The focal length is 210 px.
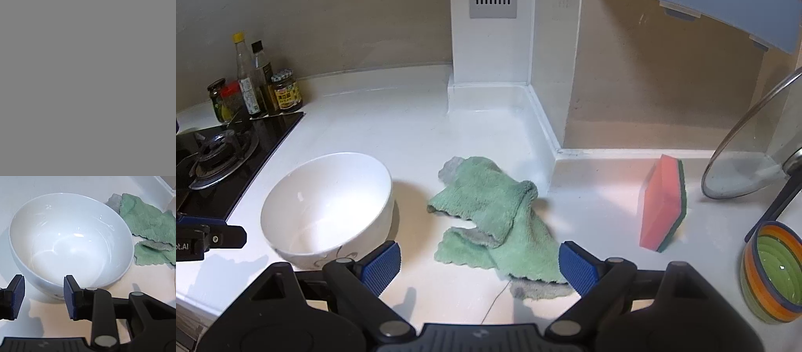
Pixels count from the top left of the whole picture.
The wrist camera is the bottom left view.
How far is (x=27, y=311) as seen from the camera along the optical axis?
0.873 feet

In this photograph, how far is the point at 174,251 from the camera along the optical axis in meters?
0.34

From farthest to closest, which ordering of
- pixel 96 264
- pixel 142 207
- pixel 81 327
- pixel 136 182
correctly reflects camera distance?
1. pixel 136 182
2. pixel 142 207
3. pixel 96 264
4. pixel 81 327

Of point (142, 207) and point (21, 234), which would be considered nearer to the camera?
point (21, 234)

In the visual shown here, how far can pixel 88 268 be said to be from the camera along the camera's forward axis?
30.8 cm

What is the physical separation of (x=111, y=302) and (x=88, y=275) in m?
0.21

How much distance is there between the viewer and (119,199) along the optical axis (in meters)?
0.39

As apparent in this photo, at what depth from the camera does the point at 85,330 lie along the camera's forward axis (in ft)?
0.88

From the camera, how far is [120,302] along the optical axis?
0.10 meters

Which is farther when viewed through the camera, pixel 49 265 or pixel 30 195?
pixel 30 195

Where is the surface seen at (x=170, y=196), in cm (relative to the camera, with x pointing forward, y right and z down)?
(41.1, 18.3, -13.6)

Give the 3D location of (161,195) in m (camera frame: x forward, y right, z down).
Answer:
(0.435, 0.171, -0.146)

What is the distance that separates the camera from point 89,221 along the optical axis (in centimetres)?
32.5

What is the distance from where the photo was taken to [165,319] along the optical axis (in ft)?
0.28

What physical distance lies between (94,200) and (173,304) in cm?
20.7

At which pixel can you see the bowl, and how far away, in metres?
[71, 242], 0.325 metres

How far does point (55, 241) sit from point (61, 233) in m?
0.02

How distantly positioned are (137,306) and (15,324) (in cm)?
20.7
